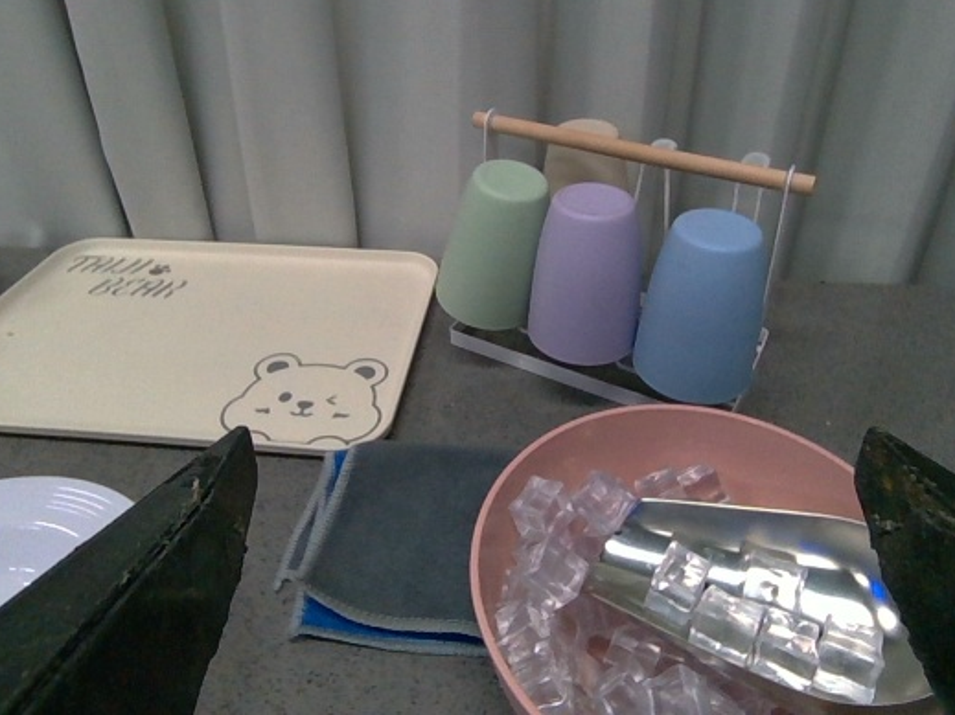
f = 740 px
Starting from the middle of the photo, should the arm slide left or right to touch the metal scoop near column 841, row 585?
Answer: right
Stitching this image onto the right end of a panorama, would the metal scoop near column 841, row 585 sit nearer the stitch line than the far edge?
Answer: no
